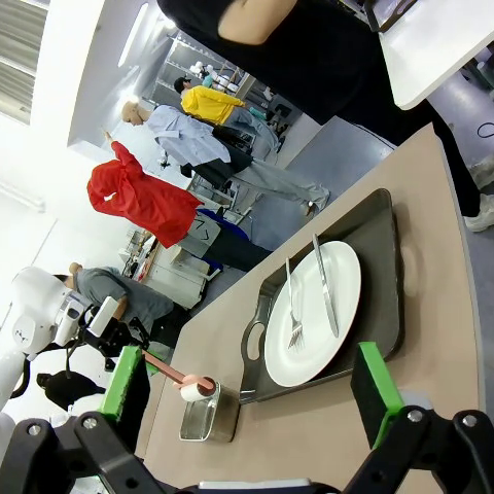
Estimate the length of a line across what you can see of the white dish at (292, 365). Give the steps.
True size ≈ 25.4 cm
Opposite edges: (278, 384), (347, 245)
Size in pixels = √((347 − 278)² + (384 − 245)²) = 155 px
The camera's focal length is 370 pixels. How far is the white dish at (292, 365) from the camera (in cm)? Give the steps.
Depth = focal length × true size / size in pixels = 370 × 25.4 / 155 = 60.6 cm
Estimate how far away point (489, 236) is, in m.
1.32
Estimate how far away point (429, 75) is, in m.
0.65
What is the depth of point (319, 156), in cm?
338.0
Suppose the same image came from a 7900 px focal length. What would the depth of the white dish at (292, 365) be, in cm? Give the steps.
Depth = focal length × true size / size in pixels = 7900 × 25.4 / 155 = 1294.6 cm
